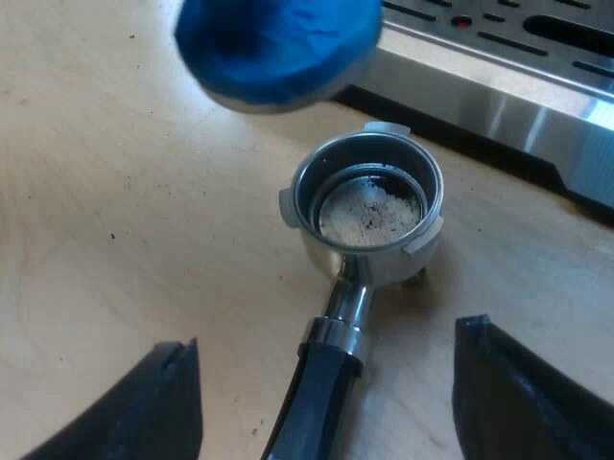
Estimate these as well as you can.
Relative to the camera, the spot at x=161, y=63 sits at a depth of 411 mm.
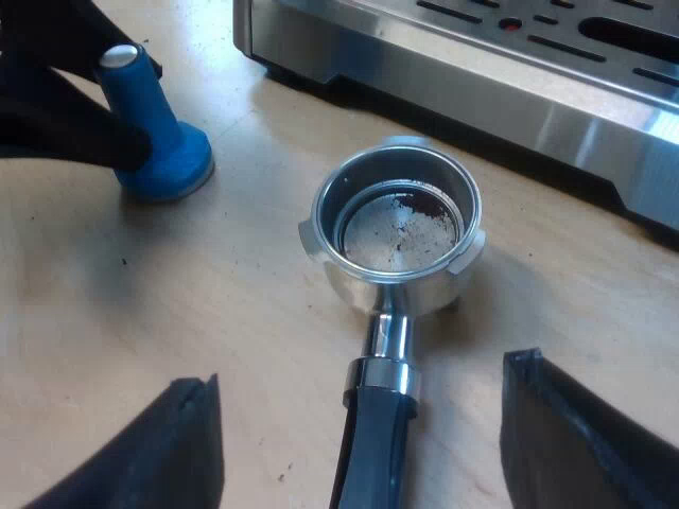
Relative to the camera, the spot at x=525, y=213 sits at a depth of 305 mm.
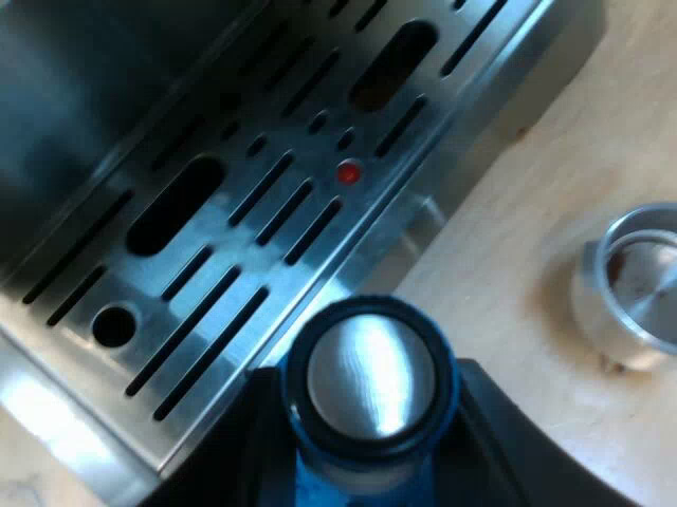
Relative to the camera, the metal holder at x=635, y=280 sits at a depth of 250 mm.
